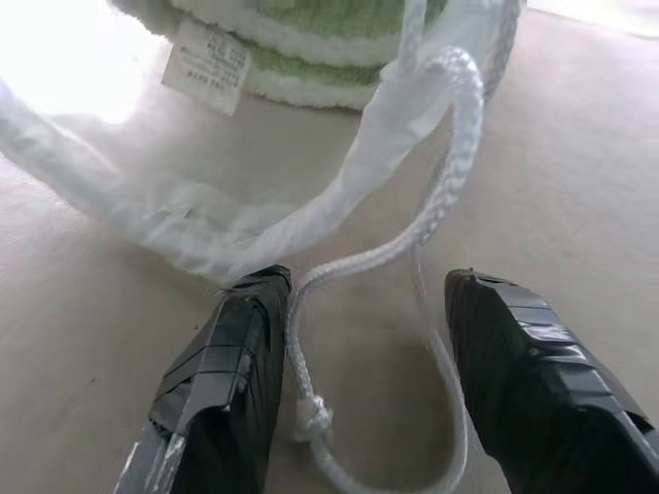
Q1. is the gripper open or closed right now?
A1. The gripper is open, with a clear gap between its two fingers.

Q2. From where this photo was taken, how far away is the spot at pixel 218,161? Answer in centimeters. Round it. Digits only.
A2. 13

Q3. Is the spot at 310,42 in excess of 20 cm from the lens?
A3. no

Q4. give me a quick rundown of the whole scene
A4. Two black-taped gripper fingers reach in from the bottom over a plain light grey-beige surface. A white braided cord with a knot loops down between them from the edge of a thin, translucent white material. Fuzzy green and white striped fabric with a printed tag sits at the top, and there's bright glare in the upper left.

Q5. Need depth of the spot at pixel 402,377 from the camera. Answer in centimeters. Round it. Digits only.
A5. 9

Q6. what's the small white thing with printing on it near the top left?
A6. a fabric tag or label

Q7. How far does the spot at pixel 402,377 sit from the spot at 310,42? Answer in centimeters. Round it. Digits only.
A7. 10

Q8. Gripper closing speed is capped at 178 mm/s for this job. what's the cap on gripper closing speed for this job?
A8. The closing speed is capped at 178 mm/s.

